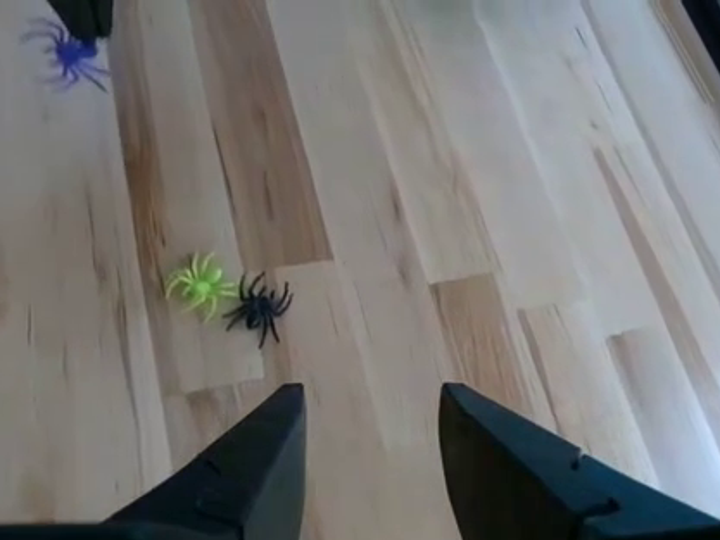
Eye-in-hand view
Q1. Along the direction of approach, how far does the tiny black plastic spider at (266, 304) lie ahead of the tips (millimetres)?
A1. 141mm ahead.

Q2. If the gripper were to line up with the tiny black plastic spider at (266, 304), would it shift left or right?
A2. Left, judging by the image.

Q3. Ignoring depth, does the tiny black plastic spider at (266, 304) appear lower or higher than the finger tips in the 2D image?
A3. In the 2D image, the tiny black plastic spider at (266, 304) appears higher than the finger tips.

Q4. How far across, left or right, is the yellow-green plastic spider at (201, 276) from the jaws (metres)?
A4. Close to 0.068m left.

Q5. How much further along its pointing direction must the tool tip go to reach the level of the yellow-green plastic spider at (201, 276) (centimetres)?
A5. Roughly 14.2cm ahead of the tips.

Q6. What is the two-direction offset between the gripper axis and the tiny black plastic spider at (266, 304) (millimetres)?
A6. The gripper should go 39mm left and 31mm down.

